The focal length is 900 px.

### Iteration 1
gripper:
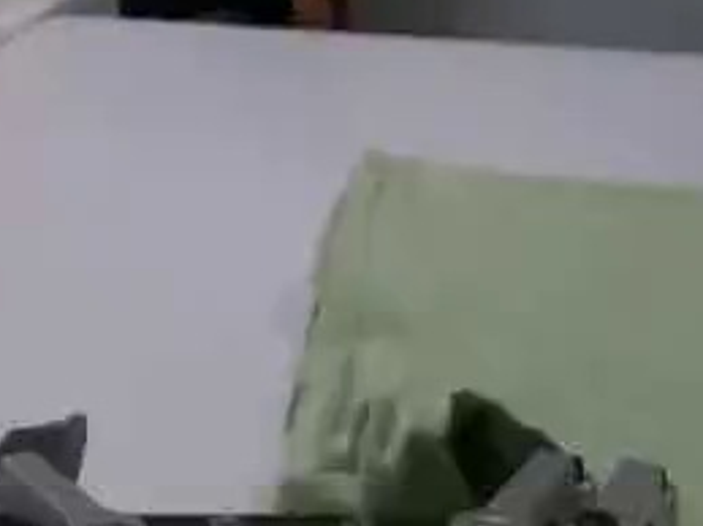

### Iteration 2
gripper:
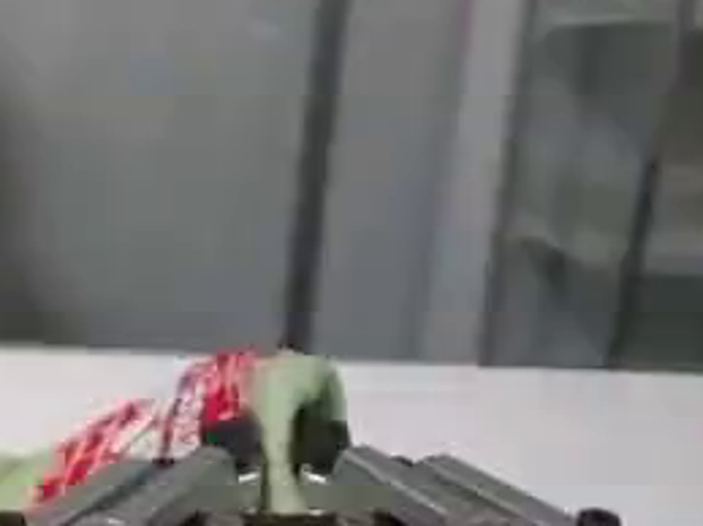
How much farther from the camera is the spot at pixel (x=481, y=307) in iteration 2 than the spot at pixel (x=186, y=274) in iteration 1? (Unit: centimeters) 137.3 centimeters.
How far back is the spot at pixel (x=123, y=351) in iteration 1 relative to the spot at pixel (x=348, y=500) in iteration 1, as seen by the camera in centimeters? Approx. 5.8 centimeters.
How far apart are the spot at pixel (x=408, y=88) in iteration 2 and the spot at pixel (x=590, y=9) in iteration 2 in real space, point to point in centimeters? Approx. 54.8 centimeters.
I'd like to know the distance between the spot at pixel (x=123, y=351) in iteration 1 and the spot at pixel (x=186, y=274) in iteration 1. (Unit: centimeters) Approx. 6.0 centimeters.
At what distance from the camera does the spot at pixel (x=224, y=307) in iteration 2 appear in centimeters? Approx. 195.5 centimeters.
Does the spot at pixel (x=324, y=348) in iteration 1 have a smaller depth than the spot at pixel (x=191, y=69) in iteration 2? Yes.
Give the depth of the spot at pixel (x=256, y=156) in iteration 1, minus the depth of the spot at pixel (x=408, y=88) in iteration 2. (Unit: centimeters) -140.3 centimeters.
